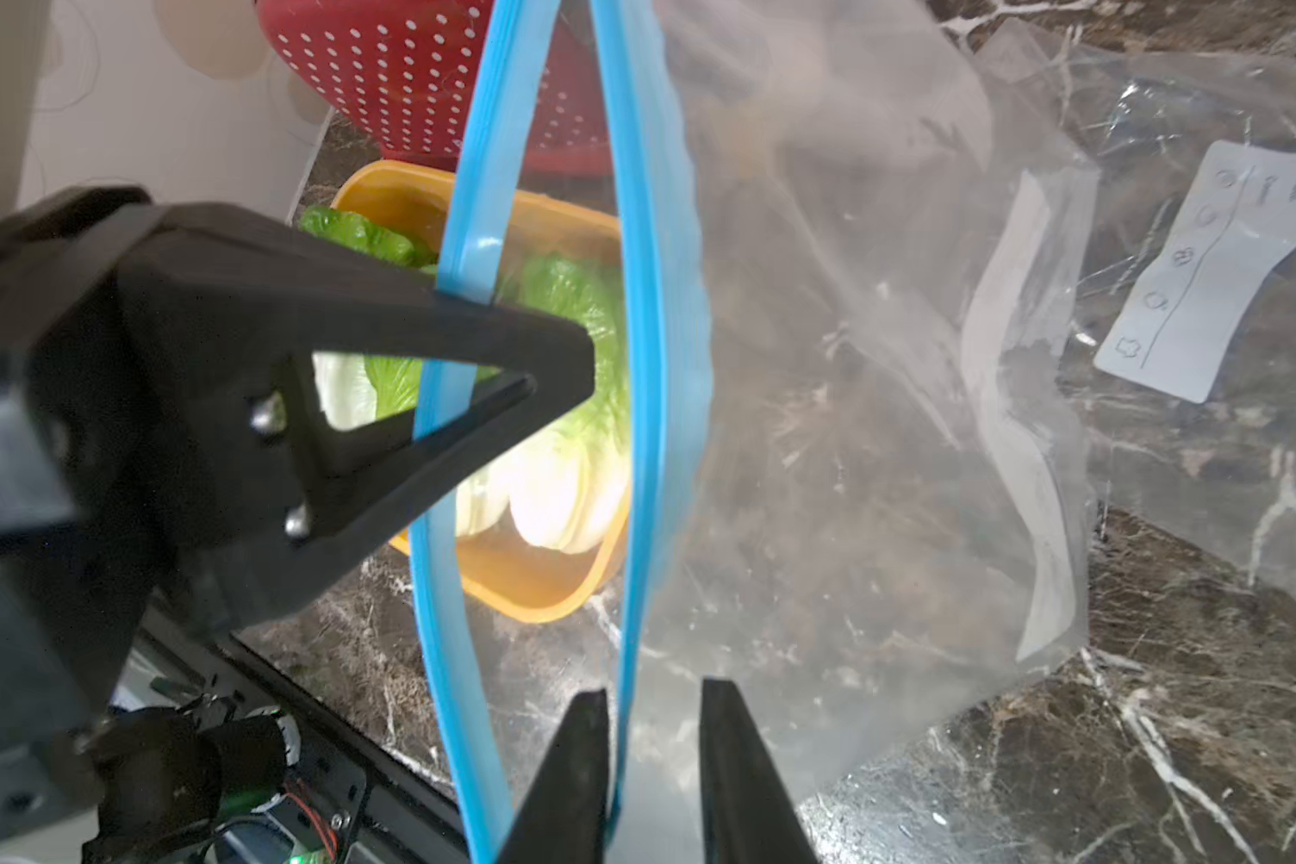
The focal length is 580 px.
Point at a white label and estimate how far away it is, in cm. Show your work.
Pixel: (1255, 193)
Edge pixels: (1149, 386), (1277, 152)
Apparent span = √((1277 - 1149)² + (386 - 152)²) = 267 px
Actual span ≈ 14.5 cm
Depth = focal length × actual span / apparent span = 580 × 14.5 / 267 = 31.5 cm
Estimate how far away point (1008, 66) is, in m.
0.393
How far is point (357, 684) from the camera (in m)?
0.473
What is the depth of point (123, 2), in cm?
51.9
